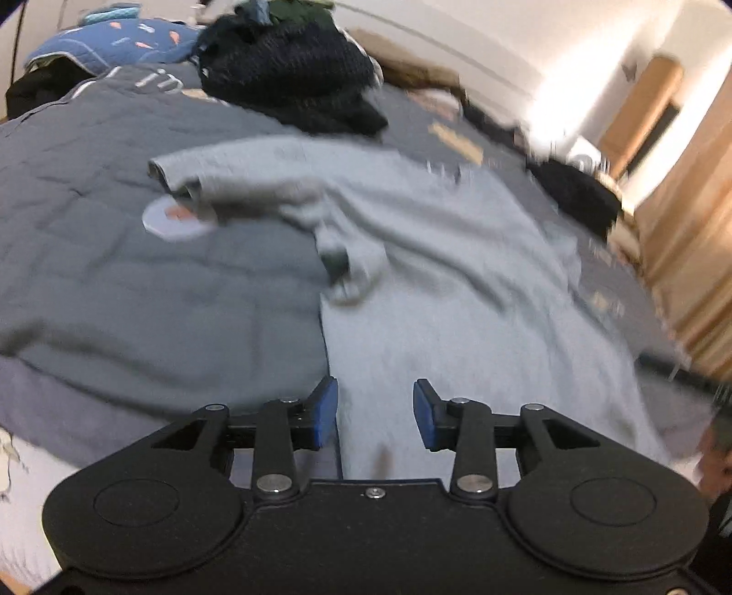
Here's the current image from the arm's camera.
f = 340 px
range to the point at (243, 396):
184mm
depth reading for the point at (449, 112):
1346mm
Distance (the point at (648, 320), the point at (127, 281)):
1019mm
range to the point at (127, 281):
194mm
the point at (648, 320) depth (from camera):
686mm
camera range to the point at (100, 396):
147mm
